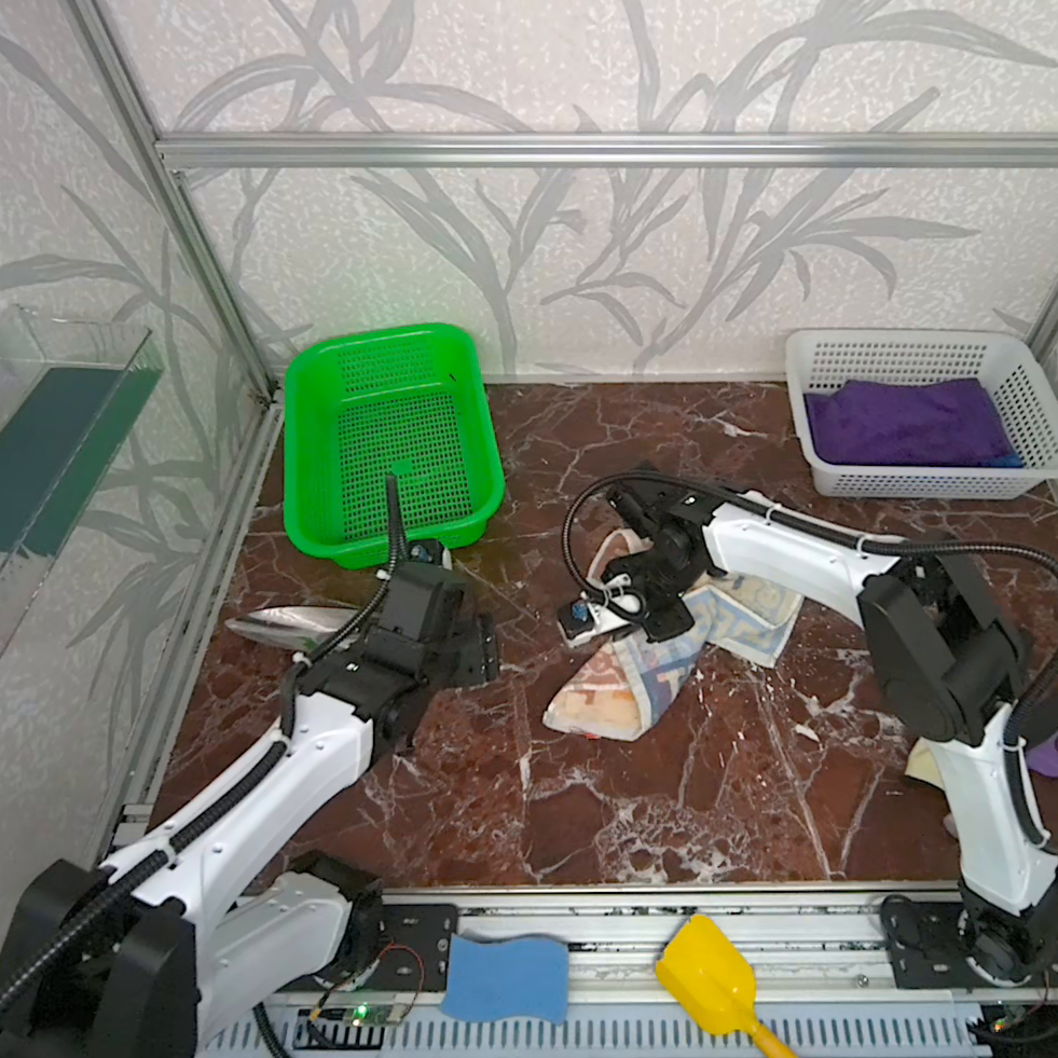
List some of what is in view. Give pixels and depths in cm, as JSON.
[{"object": "purple towel", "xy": [947, 420], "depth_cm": 115.2}, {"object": "yellow plastic shovel", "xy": [705, 973], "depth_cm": 72.9}, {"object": "blue sponge", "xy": [490, 974], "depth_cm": 71.3}, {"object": "white plastic basket", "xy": [1001, 359], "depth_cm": 117.1}]
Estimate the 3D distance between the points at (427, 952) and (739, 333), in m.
0.89
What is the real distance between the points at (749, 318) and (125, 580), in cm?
90.4
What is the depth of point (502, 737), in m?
0.89
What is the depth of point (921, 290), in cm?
116.9
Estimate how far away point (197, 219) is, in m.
1.03
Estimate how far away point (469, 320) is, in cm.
120.2
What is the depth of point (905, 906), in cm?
77.2
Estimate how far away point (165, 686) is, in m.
0.97
